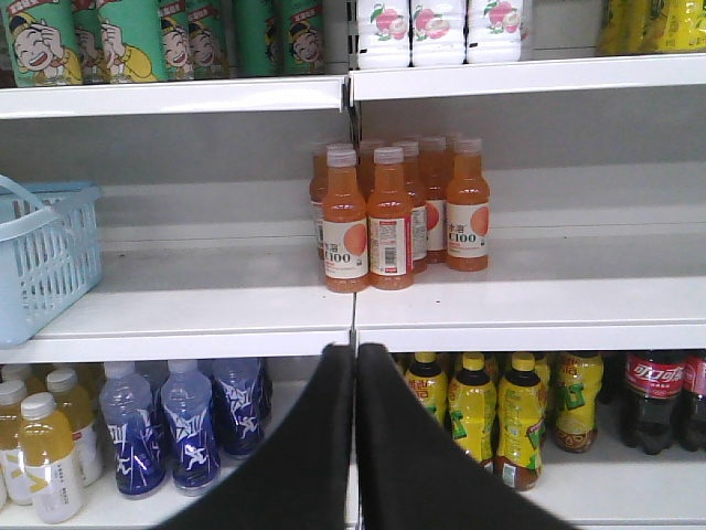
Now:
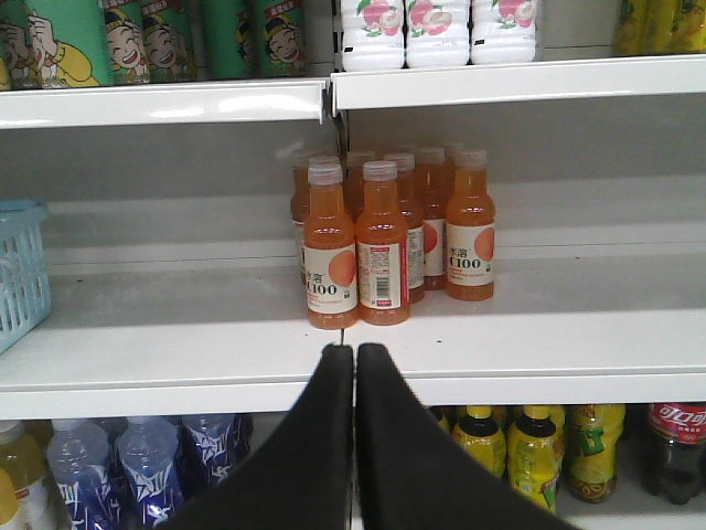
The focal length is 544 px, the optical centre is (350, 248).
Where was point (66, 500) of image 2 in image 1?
[115, 440]
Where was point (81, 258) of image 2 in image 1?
[122, 236]
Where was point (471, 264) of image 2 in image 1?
[468, 238]
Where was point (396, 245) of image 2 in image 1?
[402, 220]
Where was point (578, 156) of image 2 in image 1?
[566, 146]
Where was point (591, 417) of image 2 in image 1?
[573, 374]
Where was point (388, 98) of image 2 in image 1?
[396, 91]
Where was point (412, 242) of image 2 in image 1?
[416, 218]
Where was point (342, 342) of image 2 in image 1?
[355, 303]
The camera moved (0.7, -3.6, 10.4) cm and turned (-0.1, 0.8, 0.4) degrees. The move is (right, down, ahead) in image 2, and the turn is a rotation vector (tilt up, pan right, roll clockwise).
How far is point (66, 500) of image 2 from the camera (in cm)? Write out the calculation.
In image 1: (115, 440)
Lens distortion: small
Without the rotation = (115, 440) rotated by (0.1, -0.8, -0.4) degrees = (107, 442)
Parallax in y = 442 − 500 = -58 px
Pixels from centre = 442 − 248 = 194 px
Depth = (focal length × move down − pixels from centre × move ahead) ÷ parallax = (544 × (-3.6) − 194 × 10.4) ÷ (-58) = (-1958.4 − 2017.6) ÷ (-58) = -3976 ÷ (-58) = 68.6 cm
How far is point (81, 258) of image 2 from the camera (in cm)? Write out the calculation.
In image 1: (122, 236)
Lens distortion: small
Without the rotation = (122, 236) rotated by (0.1, -0.8, -0.4) degrees = (113, 237)
Parallax in x = 113 − 81 = 32 px
Pixels from centre = 113 − 350 = -237 px
Depth = (focal length × move right − pixels from centre × move ahead) ÷ parallax = (544 × 0.7 − (-237) × 10.4) ÷ 32 = (380.8 − (-2464.8)) ÷ 32 = 2845.6 ÷ 32 = 88.9 cm
